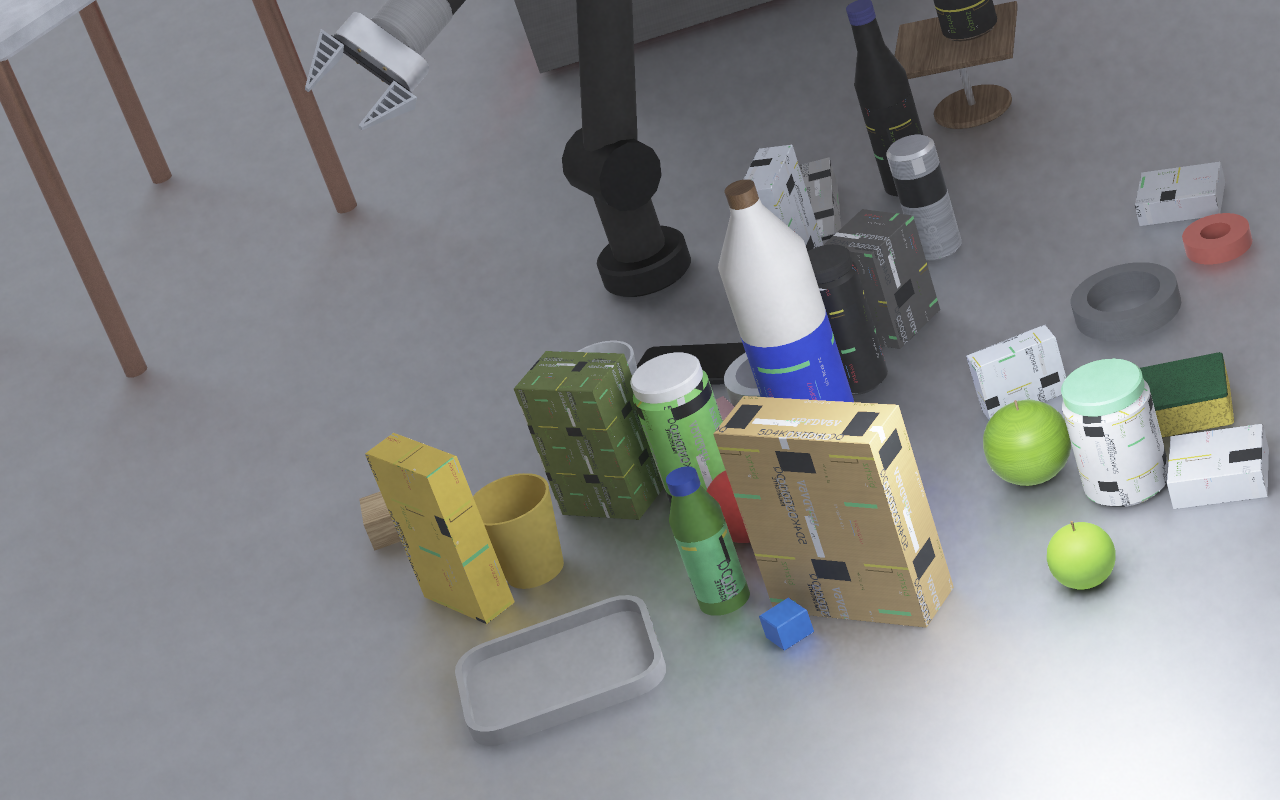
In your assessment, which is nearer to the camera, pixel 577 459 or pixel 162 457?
pixel 577 459

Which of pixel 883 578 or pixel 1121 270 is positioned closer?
pixel 883 578

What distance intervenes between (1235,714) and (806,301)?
2.092 ft

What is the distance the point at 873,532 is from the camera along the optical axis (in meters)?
2.695

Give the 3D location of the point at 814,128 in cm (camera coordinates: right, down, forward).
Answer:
(21.2, -33.0, 364.4)

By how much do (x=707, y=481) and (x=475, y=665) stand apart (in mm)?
300

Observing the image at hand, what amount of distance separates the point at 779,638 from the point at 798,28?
4.385 ft

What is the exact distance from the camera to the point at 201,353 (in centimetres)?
362.9

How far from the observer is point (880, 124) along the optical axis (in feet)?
11.114

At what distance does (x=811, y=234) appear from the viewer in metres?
3.269

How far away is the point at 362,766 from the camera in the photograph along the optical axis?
9.239 ft

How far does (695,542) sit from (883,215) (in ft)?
1.712

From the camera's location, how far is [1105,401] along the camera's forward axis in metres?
2.739

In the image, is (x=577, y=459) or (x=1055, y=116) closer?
(x=577, y=459)

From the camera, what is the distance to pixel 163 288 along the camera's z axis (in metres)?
3.812

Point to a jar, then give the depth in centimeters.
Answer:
[849,317], 305.2 centimeters

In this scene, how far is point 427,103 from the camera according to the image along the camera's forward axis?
4.050 metres

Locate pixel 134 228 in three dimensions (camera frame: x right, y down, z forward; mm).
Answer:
(-673, -228, 3993)
